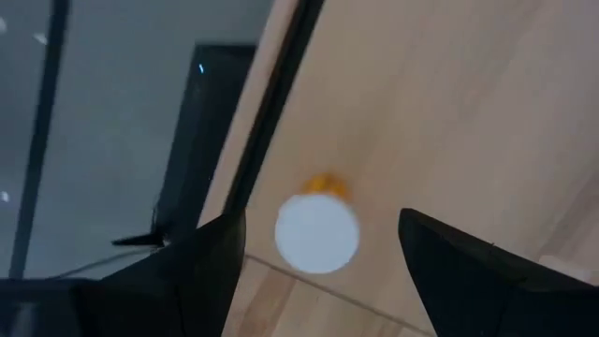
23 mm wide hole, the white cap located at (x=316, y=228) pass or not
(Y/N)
N

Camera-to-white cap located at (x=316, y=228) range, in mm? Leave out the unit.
160

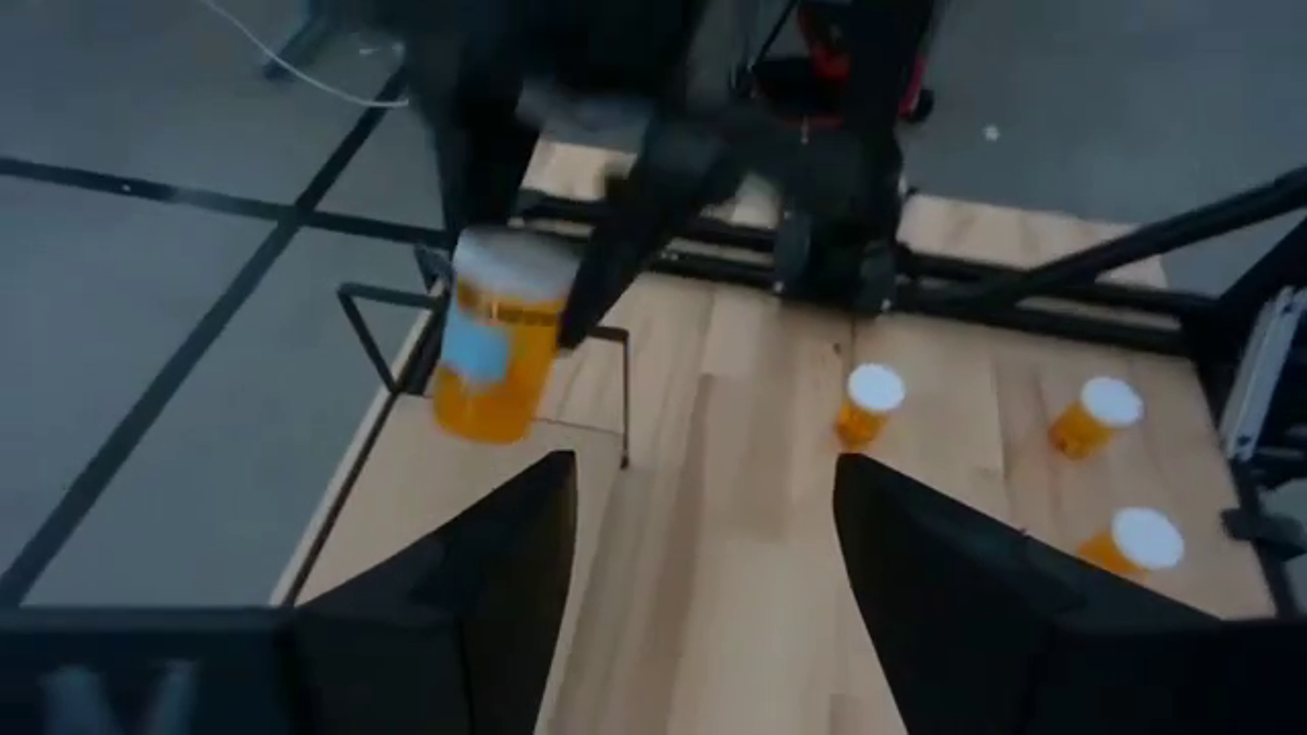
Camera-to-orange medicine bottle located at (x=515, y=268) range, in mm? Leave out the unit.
213

